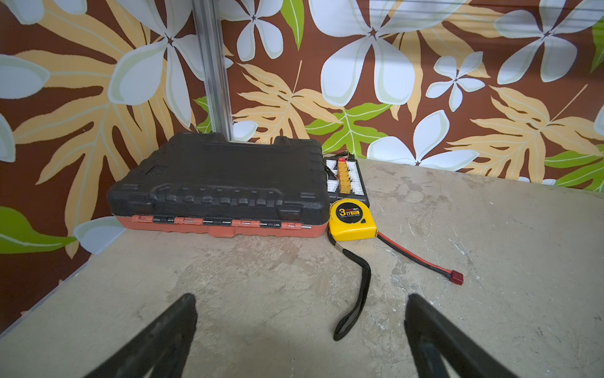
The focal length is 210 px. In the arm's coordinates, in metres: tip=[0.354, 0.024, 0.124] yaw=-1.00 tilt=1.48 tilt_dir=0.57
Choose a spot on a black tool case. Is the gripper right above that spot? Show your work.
Black tool case: at (217, 186)
Going straight down, the gripper lands: below the picture
Gap right in the picture ~ -0.096 m
Gap up in the picture ~ 0.166 m
Picture right, in the arm's axes = (cos(yaw), sin(yaw)) = (cos(-1.00), sin(-1.00)) = (0.540, -0.841)
Picture up, in the arm's axes = (-sin(yaw), cos(yaw)) = (0.841, 0.540)
Move = gap right * picture right + gap up * picture up = -0.096 * (0.540, -0.841) + 0.166 * (0.841, 0.540) = (0.088, 0.170) m
Goal = tip + move = (0.354, 0.024) + (0.088, 0.170) = (0.442, 0.194) m
Distance to move = sqrt(0.088**2 + 0.170**2) = 0.191 m
Lined up (within 0.02 m)? 0.191 >= 0.02, so no
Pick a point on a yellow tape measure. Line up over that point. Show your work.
Yellow tape measure: at (351, 219)
Going straight down, the gripper lands: below the picture
Gap right in the picture ~ 0.073 m
Gap up in the picture ~ 0.158 m
Picture right, in the arm's axes = (cos(yaw), sin(yaw)) = (cos(-1.00), sin(-1.00)) = (0.540, -0.841)
Picture up, in the arm's axes = (-sin(yaw), cos(yaw)) = (0.841, 0.540)
Move = gap right * picture right + gap up * picture up = 0.073 * (0.540, -0.841) + 0.158 * (0.841, 0.540) = (0.172, 0.024) m
Goal = tip + move = (0.354, 0.024) + (0.172, 0.024) = (0.526, 0.048) m
Distance to move = sqrt(0.172**2 + 0.024**2) = 0.174 m
Lined up before the move (within 0.02 m)? 0.174 >= 0.02, so no
